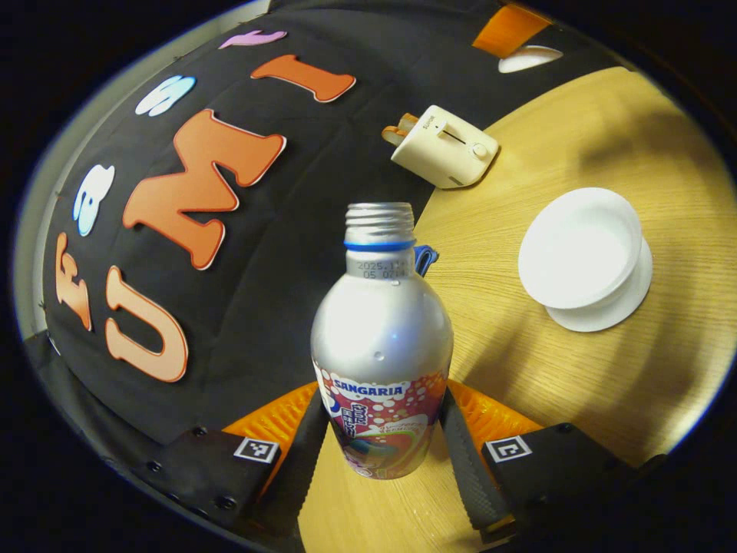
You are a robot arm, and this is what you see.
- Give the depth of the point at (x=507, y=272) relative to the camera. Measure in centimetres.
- 21.9 cm.
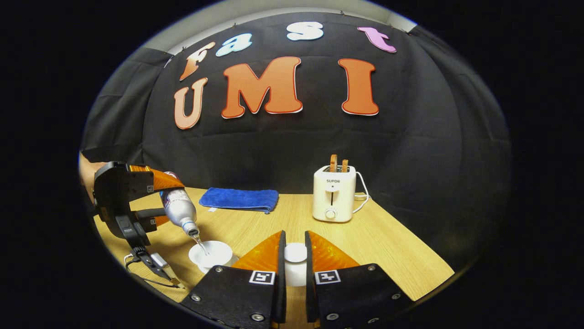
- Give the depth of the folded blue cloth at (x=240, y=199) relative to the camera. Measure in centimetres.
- 56.9 cm.
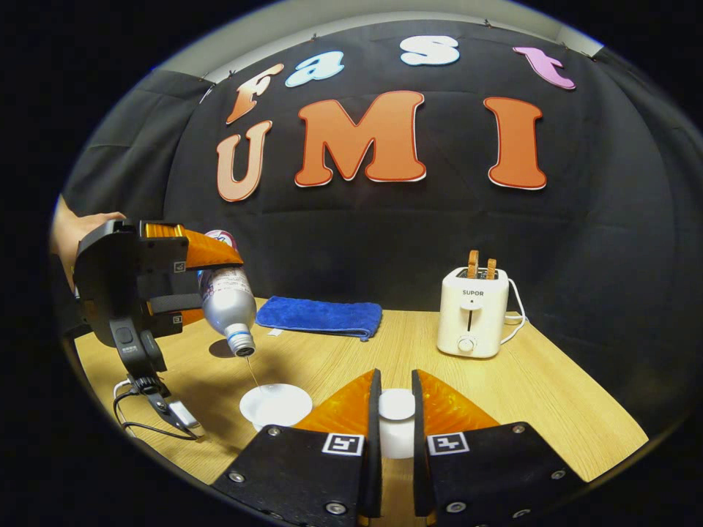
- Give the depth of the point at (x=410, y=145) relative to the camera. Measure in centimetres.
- 51.7 cm.
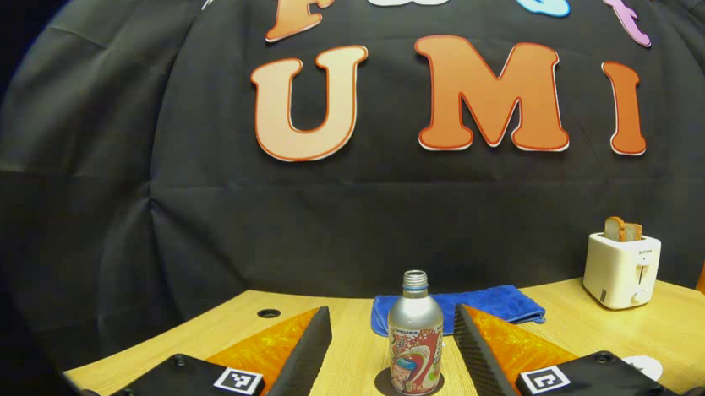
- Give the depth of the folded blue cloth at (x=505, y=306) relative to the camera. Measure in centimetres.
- 45.0 cm.
